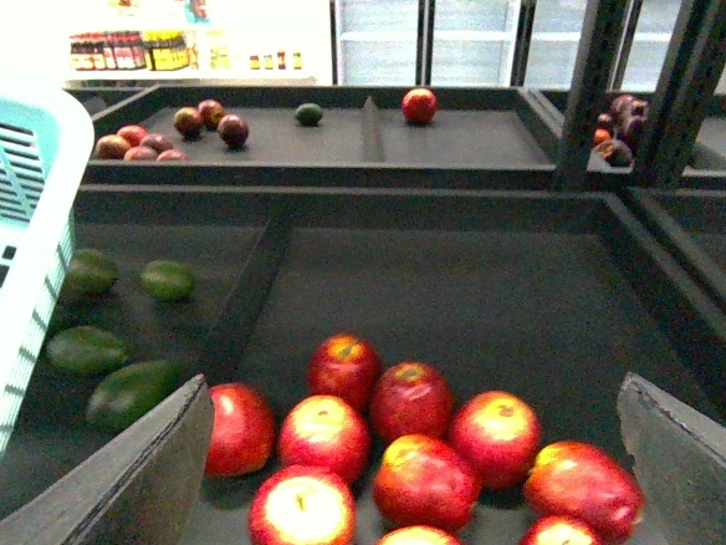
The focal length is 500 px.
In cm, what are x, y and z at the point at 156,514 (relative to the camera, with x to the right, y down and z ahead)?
(-3.2, 3.8, 7.6)

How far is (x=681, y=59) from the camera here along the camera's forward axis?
772 millimetres

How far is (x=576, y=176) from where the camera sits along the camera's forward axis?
89.1 cm

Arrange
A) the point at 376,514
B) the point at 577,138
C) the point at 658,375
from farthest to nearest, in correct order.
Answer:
the point at 577,138 > the point at 658,375 > the point at 376,514

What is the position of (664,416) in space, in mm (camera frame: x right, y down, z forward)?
(52, 25, 85)

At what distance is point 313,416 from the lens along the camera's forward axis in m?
0.461

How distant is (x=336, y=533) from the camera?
36.9cm

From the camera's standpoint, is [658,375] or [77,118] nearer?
[77,118]

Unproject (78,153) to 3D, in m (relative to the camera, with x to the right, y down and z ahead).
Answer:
(-0.177, -0.074, 0.306)

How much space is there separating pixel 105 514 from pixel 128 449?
0.012 metres

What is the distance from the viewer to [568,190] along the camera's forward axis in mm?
905

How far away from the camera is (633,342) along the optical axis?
0.668 meters

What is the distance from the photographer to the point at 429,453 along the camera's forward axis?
1.379 feet

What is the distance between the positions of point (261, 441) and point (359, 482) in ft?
0.331

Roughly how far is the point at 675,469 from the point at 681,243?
0.772 metres

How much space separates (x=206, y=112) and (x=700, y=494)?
57.33 inches

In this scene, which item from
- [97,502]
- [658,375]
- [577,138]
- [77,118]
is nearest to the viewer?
[97,502]

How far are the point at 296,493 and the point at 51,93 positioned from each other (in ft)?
1.116

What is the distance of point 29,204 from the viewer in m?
0.439

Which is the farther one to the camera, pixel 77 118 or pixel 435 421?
pixel 435 421

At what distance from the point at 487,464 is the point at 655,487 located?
0.383m

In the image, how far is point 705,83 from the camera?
2.561ft

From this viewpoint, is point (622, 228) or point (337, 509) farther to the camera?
point (622, 228)
